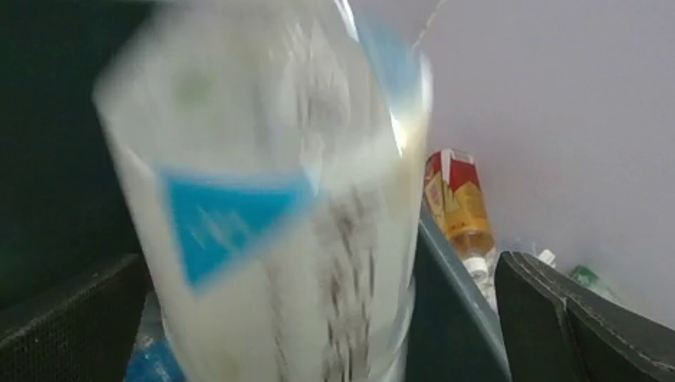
Operator: how far is the spot at (526, 168) from the spot at (85, 358) in real life
I need it in inches. Roughly is fine. Digits only.
Robot: 30
Operator: Range to the spot at (618, 127) in inches? Roughly is fine. Digits only.
Robot: 29
Operator: Looking at this photo, would you say the spot at (556, 320) is nearer to the camera than the spot at (526, 168)? Yes or no?
Robot: yes
Operator: does the spot at (646, 335) sit further than 1 inch away from the lens
Yes or no?
Robot: yes
Operator: Straight-line distance, the spot at (63, 353) to the spot at (618, 127) in inches? Roughly is fine. Digits only.
Robot: 29
Operator: Check if the spot at (529, 211) is closer to camera than the spot at (63, 353). Yes or no?
Robot: no
Operator: Give me the range from the camera to the spot at (85, 358). I need it in inches. Roughly is fine. Digits only.
Robot: 5
